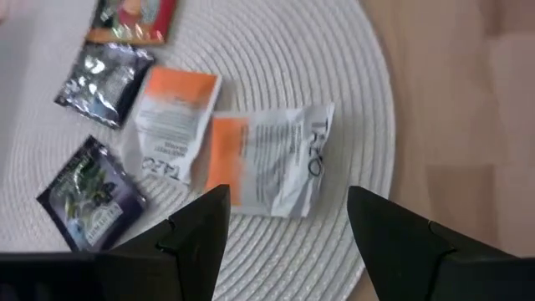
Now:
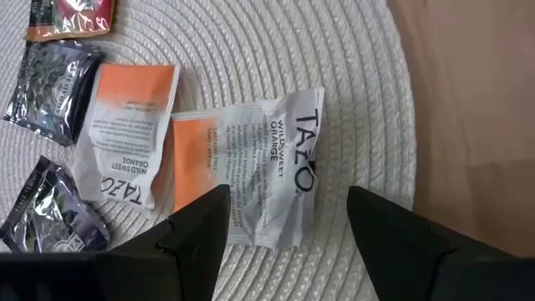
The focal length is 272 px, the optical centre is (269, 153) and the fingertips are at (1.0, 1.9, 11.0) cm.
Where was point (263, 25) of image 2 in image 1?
[291, 55]
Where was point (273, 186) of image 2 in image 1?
[290, 172]
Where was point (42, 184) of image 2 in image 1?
[86, 159]
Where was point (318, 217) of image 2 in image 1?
[321, 197]
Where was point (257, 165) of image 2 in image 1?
[278, 156]
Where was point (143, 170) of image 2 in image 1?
[182, 154]
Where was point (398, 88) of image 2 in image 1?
[385, 111]
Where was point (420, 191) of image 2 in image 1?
[395, 182]
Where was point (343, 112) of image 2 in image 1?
[345, 123]
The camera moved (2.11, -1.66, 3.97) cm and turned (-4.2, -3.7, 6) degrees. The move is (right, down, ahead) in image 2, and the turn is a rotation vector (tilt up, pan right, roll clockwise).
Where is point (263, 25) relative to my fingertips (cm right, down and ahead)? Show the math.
Match in image 1: (291, 55)
Lens distortion: small
With the camera's turn undone = (291, 55) rotated by (4.2, 3.7, -6) degrees = (298, 28)
Parallax in x = 298 − 263 = 35 px
Pixels from centre = 298 − 269 = 29 px
Depth = (focal length × move right − pixels from centre × move ahead) ÷ parallax = (272 × 2.11 − 29 × 3.97) ÷ 35 = (573.92 − 115.13) ÷ 35 = 458.79 ÷ 35 = 13.1 cm
Right of the camera = (x − centre x) × depth ÷ focal length = (263 − 269) × 13.1 ÷ 272 = -0.3 cm
Down from the camera = (y − centre y) × depth ÷ focal length = (25 − 153) × 13.1 ÷ 272 = -6.2 cm
From the fingertips = (right, down, depth) − fingertips = (-0.3, -6.2, 13.1) − (1.0, 1.9, 11.0) = (-1.3, -8.1, 2.1) cm
If I closed now, would that point be between the fingertips? no
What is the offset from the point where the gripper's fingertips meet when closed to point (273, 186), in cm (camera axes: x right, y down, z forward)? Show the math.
Match in image 1: (290, 172)
Lens distortion: small
With the camera's turn undone = (290, 172) rotated by (4.2, 3.7, -6) degrees = (309, 149)
Parallax in y = 149 − 186 = -37 px
Pixels from centre = 149 − 153 = -4 px
Depth = (focal length × move down − pixels from centre × move ahead) ÷ parallax = (272 × (-1.66) − (-4) × 3.97) ÷ (-37) = (-451.52 − (-15.88)) ÷ (-37) = -435.64 ÷ (-37) = 11.8 cm
Right of the camera = (x − centre x) × depth ÷ focal length = (273 − 269) × 11.8 ÷ 272 = 0.2 cm
Down from the camera = (y − centre y) × depth ÷ focal length = (186 − 153) × 11.8 ÷ 272 = 1.4 cm
From the fingertips = (right, down, depth) − fingertips = (0.2, 1.4, 11.8) − (1.0, 1.9, 11.0) = (-0.8, -0.5, 0.8) cm
If I closed now, would that point be between the fingertips? maybe
